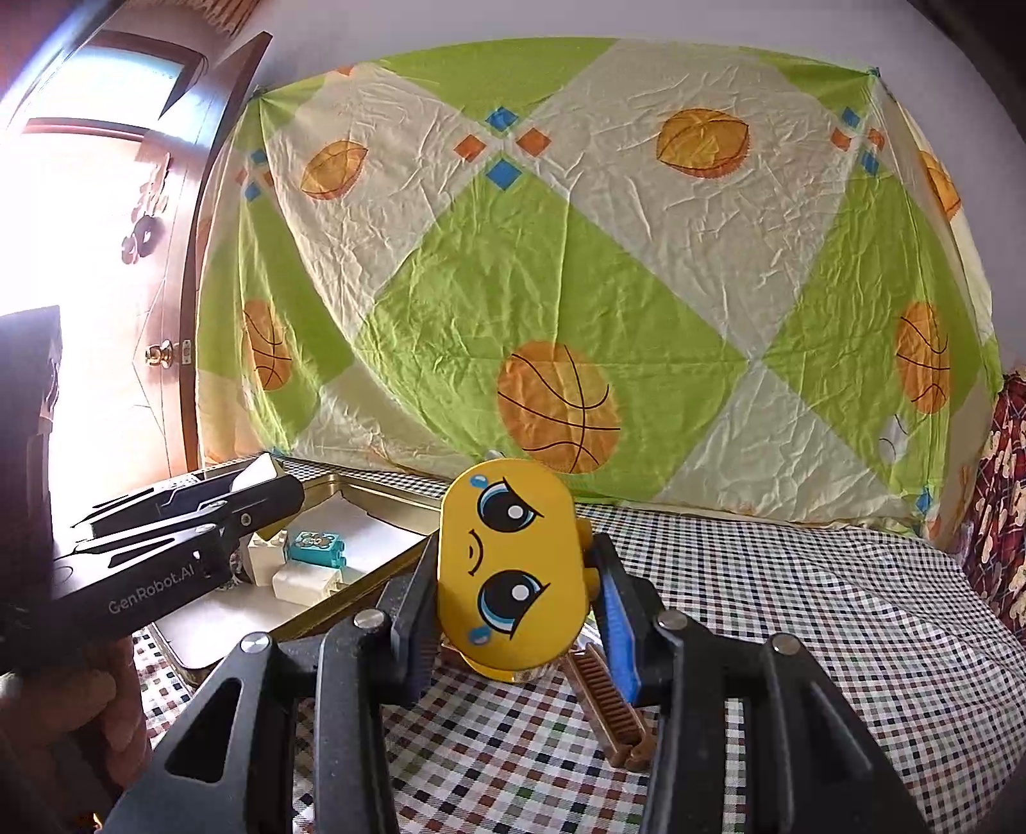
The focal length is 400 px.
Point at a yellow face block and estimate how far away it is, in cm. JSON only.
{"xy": [514, 604], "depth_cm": 9.0}
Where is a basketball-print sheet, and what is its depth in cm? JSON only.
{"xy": [664, 273], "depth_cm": 40.9}
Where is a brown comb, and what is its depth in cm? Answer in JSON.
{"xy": [625, 736], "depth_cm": 15.3}
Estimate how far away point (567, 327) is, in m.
0.449
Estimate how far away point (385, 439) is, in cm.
56.9
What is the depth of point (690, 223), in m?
0.388
